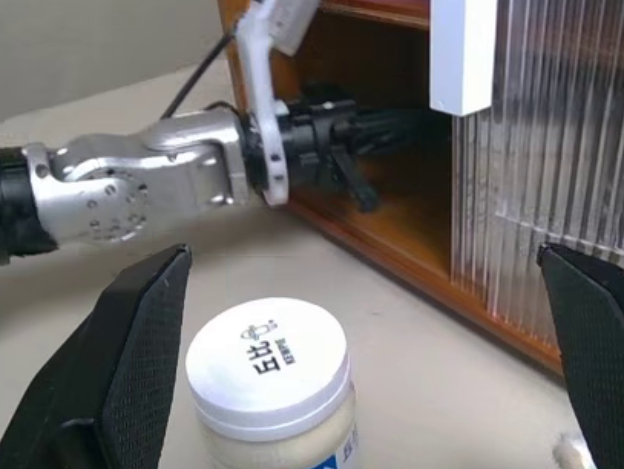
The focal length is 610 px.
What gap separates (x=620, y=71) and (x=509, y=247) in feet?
0.32

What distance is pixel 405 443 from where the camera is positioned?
267mm

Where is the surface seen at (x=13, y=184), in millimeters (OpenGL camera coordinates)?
(-147, 25, -296)

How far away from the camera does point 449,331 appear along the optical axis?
32.7 cm

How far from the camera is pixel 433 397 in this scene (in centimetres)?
28.9

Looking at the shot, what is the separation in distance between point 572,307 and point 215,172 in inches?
10.14

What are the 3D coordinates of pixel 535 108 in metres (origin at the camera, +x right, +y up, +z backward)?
(0.088, 0.050, -0.236)

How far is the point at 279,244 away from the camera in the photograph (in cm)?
41.6

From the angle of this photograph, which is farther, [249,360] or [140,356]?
[249,360]

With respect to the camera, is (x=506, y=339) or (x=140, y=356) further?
(x=506, y=339)

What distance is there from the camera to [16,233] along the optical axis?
301 mm

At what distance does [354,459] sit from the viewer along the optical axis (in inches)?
8.37

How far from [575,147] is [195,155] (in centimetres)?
18.9

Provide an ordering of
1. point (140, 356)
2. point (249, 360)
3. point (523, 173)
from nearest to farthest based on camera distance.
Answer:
point (140, 356) → point (249, 360) → point (523, 173)

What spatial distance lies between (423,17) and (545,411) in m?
0.19

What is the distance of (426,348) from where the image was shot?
319 mm

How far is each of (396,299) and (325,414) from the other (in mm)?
174

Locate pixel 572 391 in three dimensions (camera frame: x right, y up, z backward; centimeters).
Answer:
(4.2, -2.5, -9.6)

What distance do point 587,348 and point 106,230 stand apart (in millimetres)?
275

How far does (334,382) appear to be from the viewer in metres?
0.19

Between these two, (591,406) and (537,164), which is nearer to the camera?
(591,406)

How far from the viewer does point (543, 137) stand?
0.782ft

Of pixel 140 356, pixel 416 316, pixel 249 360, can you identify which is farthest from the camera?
pixel 416 316
